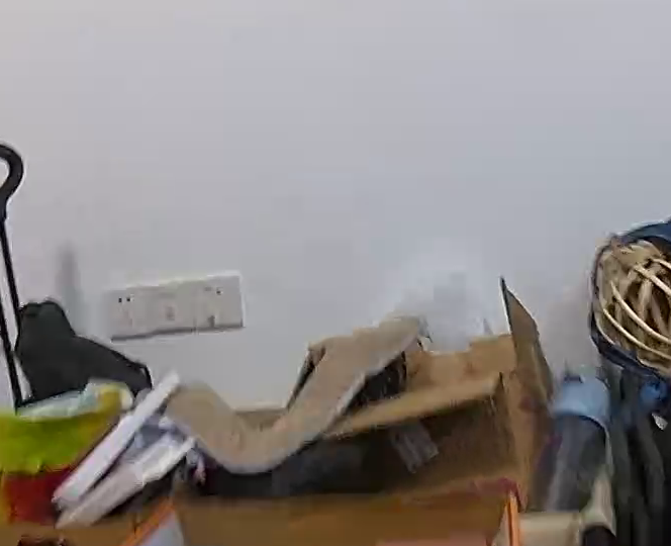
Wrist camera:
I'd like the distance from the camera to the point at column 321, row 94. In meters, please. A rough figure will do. 1.2
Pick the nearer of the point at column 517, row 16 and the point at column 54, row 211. point at column 517, row 16
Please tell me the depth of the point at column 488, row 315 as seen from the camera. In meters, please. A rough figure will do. 1.2
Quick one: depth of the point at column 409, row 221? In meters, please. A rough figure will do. 1.2
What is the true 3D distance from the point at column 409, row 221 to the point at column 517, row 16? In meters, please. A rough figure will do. 0.4
